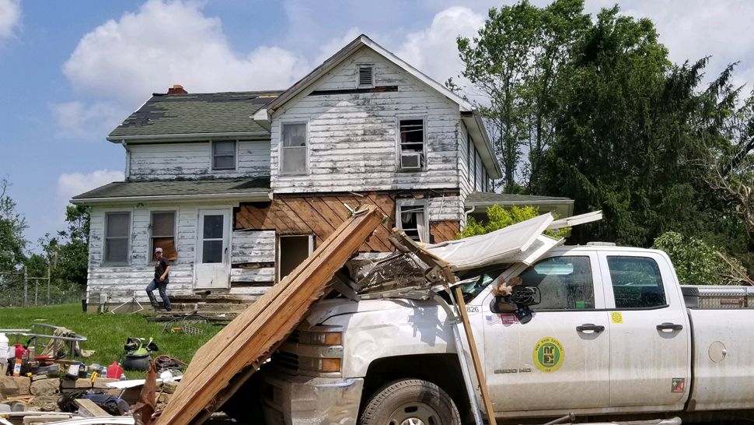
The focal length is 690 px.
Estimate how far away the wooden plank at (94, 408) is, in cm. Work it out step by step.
Opposite edges: (77, 412), (112, 415)
Actual size ≈ 30.8 cm
Size in the image = √((112 − 77)² + (415 − 412)²) = 35 px
Distance = focal length × actual size ÷ size in the image = 690 × 30.8 ÷ 35 = 607.2 cm
